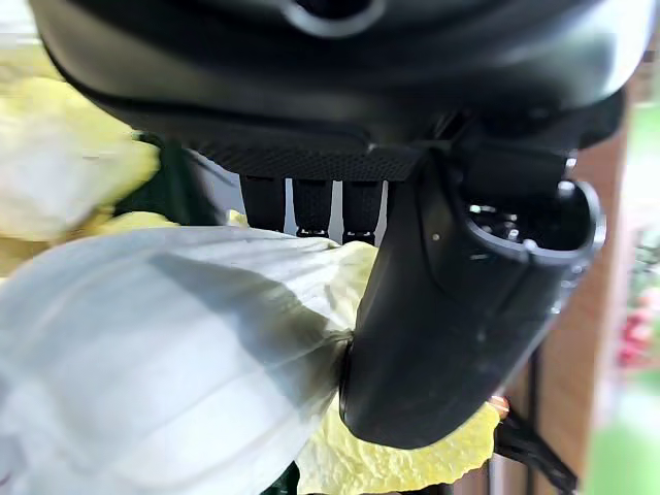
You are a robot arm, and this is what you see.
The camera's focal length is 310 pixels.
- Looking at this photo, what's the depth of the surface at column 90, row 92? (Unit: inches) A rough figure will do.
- 2 inches.
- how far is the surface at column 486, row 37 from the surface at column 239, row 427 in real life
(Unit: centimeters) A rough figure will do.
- 9 centimeters.
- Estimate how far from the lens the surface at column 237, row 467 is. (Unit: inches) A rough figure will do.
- 3 inches.
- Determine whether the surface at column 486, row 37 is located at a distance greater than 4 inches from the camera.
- Nope.
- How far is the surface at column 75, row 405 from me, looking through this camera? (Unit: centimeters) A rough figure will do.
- 7 centimeters.
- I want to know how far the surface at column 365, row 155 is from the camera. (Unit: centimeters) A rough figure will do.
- 7 centimeters.
